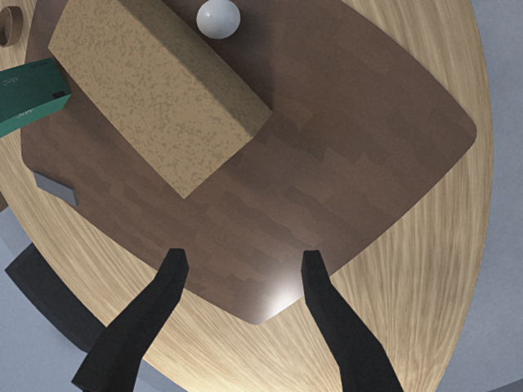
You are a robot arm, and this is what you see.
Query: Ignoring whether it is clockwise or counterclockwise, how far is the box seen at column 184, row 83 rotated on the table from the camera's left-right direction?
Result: Roughly 47°
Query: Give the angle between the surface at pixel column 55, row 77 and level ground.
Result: Roughly 90°
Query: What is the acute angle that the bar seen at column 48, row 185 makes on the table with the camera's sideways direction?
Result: Roughly 12°
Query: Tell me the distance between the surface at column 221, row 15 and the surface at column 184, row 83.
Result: Roughly 5 centimeters
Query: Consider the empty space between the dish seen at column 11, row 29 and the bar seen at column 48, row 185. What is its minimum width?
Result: Roughly 19 centimeters
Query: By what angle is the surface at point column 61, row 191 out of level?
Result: Roughly 0°
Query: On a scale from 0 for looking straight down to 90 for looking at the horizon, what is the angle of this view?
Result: Roughly 34°
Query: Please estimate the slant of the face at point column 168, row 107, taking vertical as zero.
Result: Roughly 90°
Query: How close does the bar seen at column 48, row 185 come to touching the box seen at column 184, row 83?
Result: Roughly 19 centimeters
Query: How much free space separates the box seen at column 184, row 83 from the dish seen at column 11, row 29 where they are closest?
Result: Roughly 16 centimeters
